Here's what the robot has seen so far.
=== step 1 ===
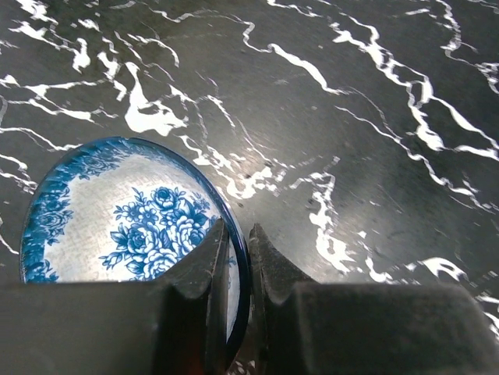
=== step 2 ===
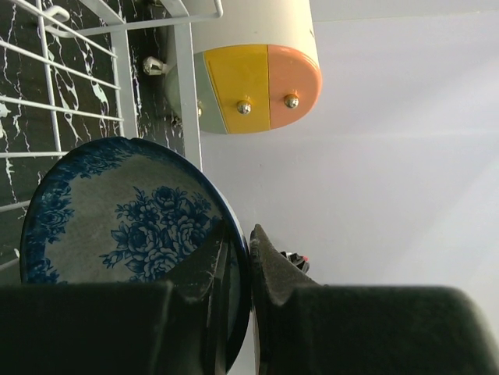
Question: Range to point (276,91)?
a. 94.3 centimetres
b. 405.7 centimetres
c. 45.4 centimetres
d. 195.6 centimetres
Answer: c. 45.4 centimetres

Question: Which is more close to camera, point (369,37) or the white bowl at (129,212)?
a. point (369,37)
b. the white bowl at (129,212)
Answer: b. the white bowl at (129,212)

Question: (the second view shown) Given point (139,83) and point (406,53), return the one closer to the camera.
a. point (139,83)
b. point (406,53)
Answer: a. point (139,83)

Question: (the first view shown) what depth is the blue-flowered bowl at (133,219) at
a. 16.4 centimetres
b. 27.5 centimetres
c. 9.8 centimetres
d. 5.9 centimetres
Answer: a. 16.4 centimetres

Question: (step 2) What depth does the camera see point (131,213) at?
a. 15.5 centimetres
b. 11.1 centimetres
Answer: a. 15.5 centimetres

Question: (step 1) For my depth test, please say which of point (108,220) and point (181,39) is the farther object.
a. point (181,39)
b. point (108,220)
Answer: a. point (181,39)

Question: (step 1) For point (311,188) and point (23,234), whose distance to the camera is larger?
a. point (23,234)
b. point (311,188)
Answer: b. point (311,188)

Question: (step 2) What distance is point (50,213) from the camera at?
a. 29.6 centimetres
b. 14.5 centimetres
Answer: b. 14.5 centimetres

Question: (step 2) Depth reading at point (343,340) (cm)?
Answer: 3.0 centimetres.

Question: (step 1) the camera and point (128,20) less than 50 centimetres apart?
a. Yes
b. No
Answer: a. Yes

